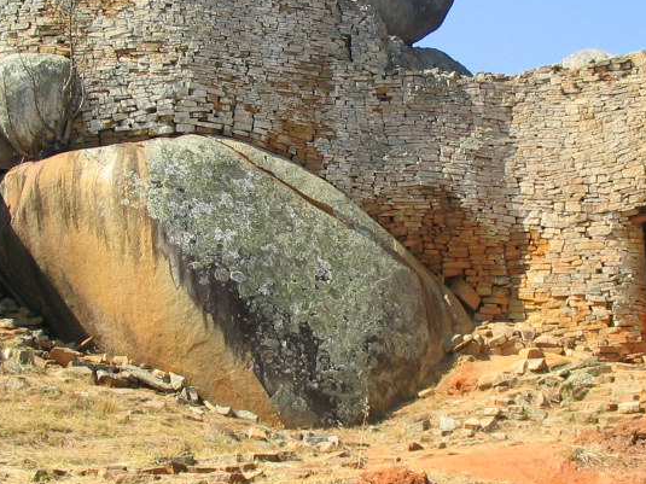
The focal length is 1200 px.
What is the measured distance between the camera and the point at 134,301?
12.4 meters

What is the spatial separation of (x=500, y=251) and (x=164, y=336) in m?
4.63

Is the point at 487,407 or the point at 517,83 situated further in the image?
the point at 517,83

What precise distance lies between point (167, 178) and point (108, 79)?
222 cm

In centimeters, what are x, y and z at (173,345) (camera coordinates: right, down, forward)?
(-151, 105, 1205)

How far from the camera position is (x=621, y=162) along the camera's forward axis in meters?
14.6

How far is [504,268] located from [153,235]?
4496 millimetres

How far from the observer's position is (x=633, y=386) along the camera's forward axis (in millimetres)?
11710

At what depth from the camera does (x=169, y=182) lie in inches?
509

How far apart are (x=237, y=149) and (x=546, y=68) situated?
13.8ft

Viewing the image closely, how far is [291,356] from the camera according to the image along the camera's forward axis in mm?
12063

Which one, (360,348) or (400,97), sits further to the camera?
(400,97)

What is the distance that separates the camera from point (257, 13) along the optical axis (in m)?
14.9

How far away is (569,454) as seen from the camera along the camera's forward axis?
756cm

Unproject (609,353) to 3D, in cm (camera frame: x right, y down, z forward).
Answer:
(325, 127, 1379)

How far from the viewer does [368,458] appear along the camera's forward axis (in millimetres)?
8755

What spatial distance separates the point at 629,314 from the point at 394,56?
4.75 m

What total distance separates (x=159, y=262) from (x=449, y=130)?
14.7 feet

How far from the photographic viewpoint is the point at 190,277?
12.3 meters

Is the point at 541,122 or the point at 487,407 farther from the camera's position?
the point at 541,122

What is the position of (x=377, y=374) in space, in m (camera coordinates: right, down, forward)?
(0.56, 1.36, 12.32)
